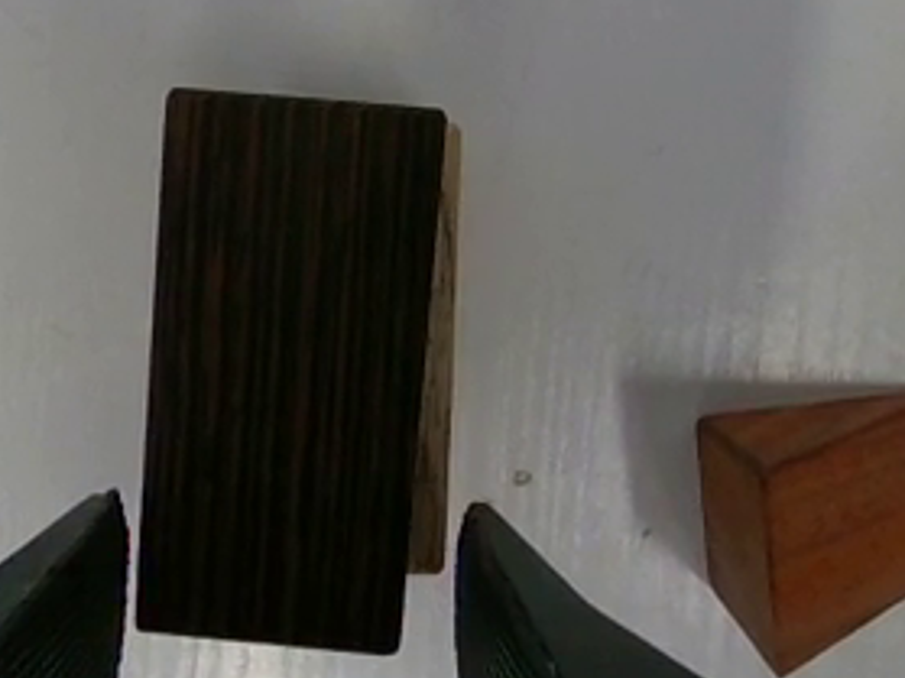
Determine the physical width of the dark block @ (293, 287). Answer: about 2.8 cm
Work out how long the dark block @ (293, 287) is. Answer: about 5.8 cm
Any idea how far the reddish-brown wooden block @ (828, 497) is from the dark block @ (293, 287)? Answer: about 9.0 cm
Let me know the depth of the reddish-brown wooden block @ (828, 497). Answer: about 17.8 cm
Guess how far the dark block @ (293, 287) is from the lens. Answer: about 13.3 cm
